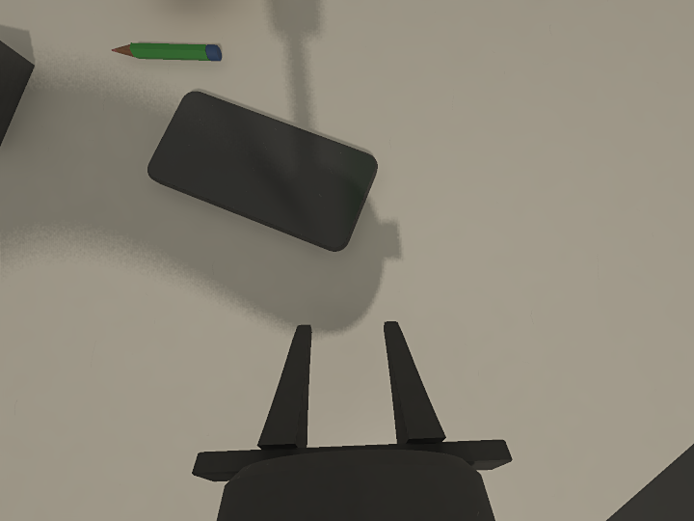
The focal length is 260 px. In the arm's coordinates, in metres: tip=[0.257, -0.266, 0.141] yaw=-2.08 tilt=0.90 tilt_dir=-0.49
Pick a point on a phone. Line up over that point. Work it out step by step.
Phone: at (264, 170)
Spot straight below the gripper: (348, 316)
Error right in the image ≈ -0.057 m
Error up in the image ≈ 0.107 m
Image right, in the arm's axes = (cos(yaw), sin(yaw)) = (cos(-2.08), sin(-2.08)) = (-0.487, -0.873)
Image up, in the arm's axes = (-sin(yaw), cos(yaw)) = (0.873, -0.487)
Move = error right · image right + error up · image up = -0.057 · (-0.487, -0.873) + 0.107 · (0.873, -0.487) = (0.121, -0.002) m
Goal = tip + move = (0.257, -0.266) + (0.121, -0.002) = (0.378, -0.268) m
Distance to move = √(0.121² + (-0.002)²) = 0.121 m
Already lined up (within 0.02 m)? 0.121 ≥ 0.02, so no
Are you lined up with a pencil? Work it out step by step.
Pencil: at (172, 51)
Spot straight below the gripper: (348, 316)
Error right in the image ≈ -0.129 m
Error up in the image ≈ 0.207 m
Image right, in the arm's axes = (cos(yaw), sin(yaw)) = (cos(-2.08), sin(-2.08)) = (-0.487, -0.873)
Image up, in the arm's axes = (-sin(yaw), cos(yaw)) = (0.873, -0.487)
Move = error right · image right + error up · image up = -0.129 · (-0.487, -0.873) + 0.207 · (0.873, -0.487) = (0.244, 0.012) m
Goal = tip + move = (0.257, -0.266) + (0.244, 0.012) = (0.501, -0.254) m
Distance to move = √(0.244² + 0.012²) = 0.244 m
Lined up (within 0.02 m)? 0.244 ≥ 0.02, so no
